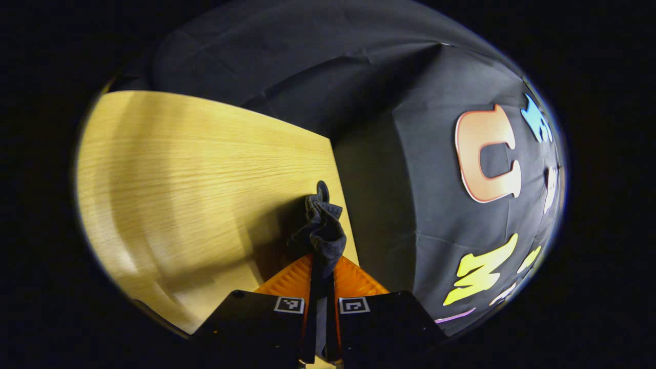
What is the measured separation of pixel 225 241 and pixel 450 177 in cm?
42.7

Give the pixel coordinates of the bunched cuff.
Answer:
(324, 233)

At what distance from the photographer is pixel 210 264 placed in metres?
0.090

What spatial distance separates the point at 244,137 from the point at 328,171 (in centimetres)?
23.1

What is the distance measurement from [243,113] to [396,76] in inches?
14.89

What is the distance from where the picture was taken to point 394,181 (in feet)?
1.159

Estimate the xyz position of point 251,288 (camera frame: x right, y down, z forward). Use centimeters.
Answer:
(-7.3, 11.0, 11.7)

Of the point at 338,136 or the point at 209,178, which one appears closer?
the point at 209,178

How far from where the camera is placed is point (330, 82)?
34.8 centimetres

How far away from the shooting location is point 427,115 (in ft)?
0.966

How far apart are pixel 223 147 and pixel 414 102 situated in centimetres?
39.2

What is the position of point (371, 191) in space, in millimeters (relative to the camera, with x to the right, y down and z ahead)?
(106, 12, 385)

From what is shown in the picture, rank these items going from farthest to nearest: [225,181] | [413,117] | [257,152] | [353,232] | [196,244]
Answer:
1. [353,232]
2. [413,117]
3. [257,152]
4. [225,181]
5. [196,244]

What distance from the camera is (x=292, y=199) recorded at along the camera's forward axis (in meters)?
0.216

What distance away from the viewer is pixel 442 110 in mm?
279

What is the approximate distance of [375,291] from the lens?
0.076 meters

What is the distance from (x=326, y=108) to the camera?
1.259 feet

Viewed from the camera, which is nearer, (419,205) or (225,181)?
(225,181)
